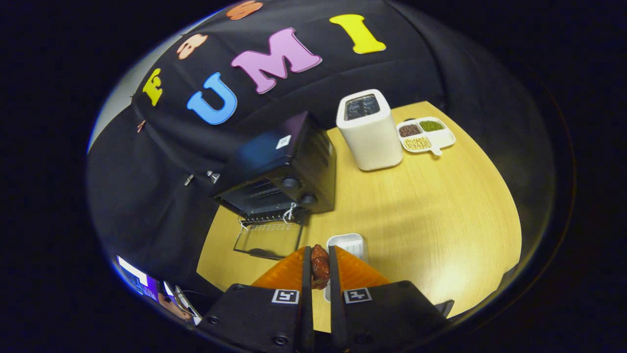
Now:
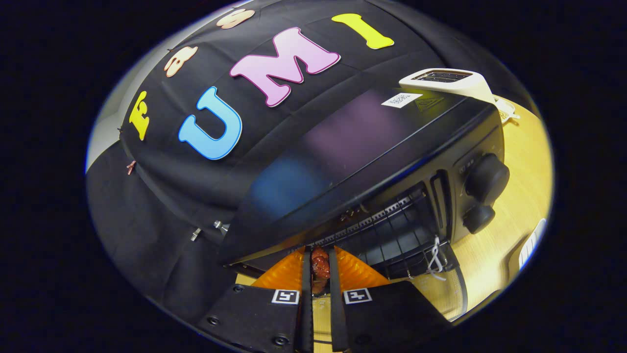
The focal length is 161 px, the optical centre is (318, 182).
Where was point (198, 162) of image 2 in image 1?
[200, 125]
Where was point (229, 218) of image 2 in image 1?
[219, 169]
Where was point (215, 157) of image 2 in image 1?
[214, 123]
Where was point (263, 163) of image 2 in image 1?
[249, 132]
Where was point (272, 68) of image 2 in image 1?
[264, 64]
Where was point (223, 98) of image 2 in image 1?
[224, 82]
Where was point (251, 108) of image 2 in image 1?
[245, 92]
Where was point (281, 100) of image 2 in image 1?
[268, 89]
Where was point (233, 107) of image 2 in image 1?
[232, 89]
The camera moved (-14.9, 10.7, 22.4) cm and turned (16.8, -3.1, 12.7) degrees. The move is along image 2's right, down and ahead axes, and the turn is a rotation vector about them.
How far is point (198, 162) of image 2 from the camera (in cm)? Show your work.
Same point in image 1: (200, 125)
Lens distortion: too large to triangulate
Depth: about 63.3 cm
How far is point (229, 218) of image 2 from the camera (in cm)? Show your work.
Same point in image 1: (219, 169)
Lens distortion: too large to triangulate
Depth: about 81.0 cm
